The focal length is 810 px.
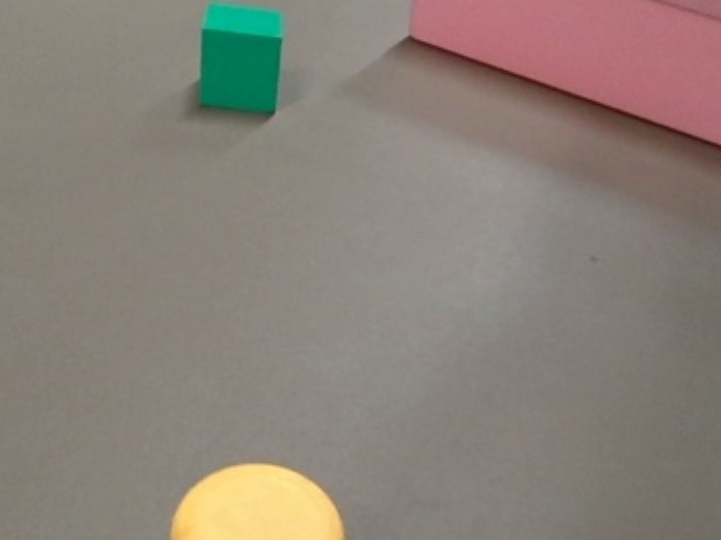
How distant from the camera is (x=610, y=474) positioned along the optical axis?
1.014ft

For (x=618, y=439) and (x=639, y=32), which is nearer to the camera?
(x=618, y=439)

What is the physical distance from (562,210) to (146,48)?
31.1cm

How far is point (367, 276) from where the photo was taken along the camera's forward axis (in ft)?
1.296

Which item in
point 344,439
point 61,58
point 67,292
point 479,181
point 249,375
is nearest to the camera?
point 344,439

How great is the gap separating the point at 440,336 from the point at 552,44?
1.142ft

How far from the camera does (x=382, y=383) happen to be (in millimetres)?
332

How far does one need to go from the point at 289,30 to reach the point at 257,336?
0.385 m

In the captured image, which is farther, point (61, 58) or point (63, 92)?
point (61, 58)

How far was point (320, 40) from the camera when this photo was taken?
65.0 cm

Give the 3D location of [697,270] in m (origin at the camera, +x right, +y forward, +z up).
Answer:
(0.191, 0.454, 0.000)

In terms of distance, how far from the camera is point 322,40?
2.136ft

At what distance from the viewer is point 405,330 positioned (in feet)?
1.197

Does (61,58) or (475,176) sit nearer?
(475,176)

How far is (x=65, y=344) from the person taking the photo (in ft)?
1.056

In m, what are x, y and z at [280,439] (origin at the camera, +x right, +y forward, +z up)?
(-0.030, 0.297, -0.064)

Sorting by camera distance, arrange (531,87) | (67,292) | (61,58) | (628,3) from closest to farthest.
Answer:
(67,292) < (61,58) < (628,3) < (531,87)

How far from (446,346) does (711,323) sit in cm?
15.1

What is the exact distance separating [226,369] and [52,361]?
0.221ft

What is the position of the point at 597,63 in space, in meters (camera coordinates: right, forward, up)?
(0.179, 0.617, 0.155)

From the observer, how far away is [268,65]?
0.506 m

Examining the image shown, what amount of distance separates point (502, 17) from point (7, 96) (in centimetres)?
36.4

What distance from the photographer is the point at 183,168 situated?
1.482ft
